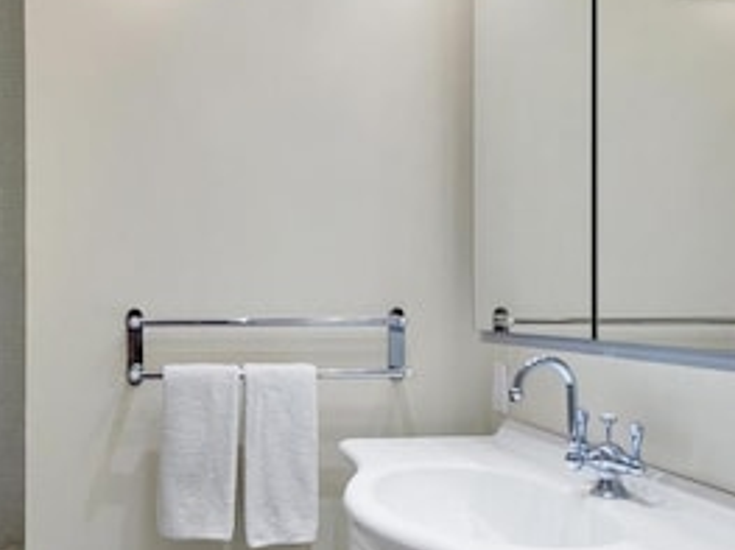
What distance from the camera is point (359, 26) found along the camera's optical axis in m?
2.12

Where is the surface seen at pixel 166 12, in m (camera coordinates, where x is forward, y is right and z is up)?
(1.99, -0.51, 0.65)

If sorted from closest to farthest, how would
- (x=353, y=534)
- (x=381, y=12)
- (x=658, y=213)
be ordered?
(x=658, y=213) < (x=353, y=534) < (x=381, y=12)

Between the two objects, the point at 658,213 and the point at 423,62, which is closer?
the point at 658,213

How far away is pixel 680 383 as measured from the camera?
4.63ft

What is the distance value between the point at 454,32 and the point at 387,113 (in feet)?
0.92

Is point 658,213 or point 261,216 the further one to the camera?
point 261,216

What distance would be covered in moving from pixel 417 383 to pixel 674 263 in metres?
0.87

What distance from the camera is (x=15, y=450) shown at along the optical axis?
6.97 feet

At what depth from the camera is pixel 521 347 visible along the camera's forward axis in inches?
77.8

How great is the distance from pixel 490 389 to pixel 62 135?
1.27 m

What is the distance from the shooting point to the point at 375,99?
2122 millimetres

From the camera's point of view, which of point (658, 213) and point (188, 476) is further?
point (188, 476)

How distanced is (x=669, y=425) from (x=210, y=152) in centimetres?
120

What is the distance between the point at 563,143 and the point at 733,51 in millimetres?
488

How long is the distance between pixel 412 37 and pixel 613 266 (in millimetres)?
918

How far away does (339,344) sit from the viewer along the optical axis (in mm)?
2053

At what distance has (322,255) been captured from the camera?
2058mm

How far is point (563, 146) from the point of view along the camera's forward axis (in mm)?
1719

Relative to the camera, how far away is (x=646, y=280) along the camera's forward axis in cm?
145

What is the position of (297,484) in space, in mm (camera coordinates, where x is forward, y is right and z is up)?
(1889, -174, -506)

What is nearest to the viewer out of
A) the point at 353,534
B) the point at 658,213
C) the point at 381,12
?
the point at 658,213

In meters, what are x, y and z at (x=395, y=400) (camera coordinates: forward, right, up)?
(2.09, 0.06, -0.33)
